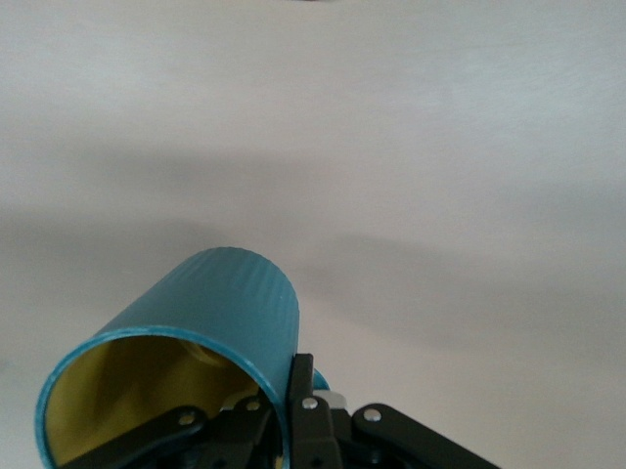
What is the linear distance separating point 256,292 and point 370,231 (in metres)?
0.160

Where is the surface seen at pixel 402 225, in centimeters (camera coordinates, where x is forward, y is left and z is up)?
(30.0, -6.9, 0.9)

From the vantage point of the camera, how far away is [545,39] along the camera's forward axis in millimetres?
259

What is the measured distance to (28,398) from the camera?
1.192ft

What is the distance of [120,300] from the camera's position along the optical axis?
33.0cm

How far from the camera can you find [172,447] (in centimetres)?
10.0

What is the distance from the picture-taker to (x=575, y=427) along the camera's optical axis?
0.334 metres

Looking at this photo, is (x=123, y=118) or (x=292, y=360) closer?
(x=292, y=360)

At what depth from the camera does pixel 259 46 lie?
0.903ft

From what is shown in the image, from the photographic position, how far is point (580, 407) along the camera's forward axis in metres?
0.329

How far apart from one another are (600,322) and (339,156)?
0.253 m

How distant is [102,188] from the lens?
1.012 feet

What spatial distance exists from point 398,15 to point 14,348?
43.7 centimetres

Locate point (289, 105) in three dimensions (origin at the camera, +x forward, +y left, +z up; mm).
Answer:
(284, 20, 99)

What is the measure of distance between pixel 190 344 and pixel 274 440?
0.110 meters

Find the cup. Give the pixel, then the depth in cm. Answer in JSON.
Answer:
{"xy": [210, 332], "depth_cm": 12.2}

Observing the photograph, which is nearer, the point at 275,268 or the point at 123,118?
the point at 275,268

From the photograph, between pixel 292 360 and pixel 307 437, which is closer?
pixel 307 437
